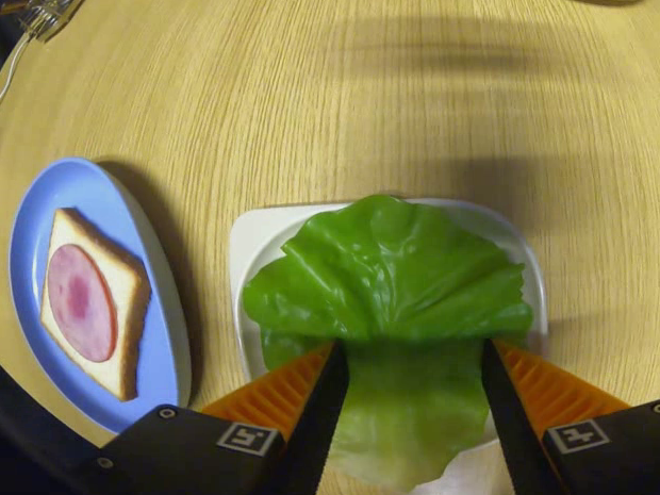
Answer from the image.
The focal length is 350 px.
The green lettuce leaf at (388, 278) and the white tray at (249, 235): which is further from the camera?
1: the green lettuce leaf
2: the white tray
2
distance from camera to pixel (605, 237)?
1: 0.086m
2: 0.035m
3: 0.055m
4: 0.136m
4
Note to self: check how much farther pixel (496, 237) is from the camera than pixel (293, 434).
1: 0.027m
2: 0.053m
2
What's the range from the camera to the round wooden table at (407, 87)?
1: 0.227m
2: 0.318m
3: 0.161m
3
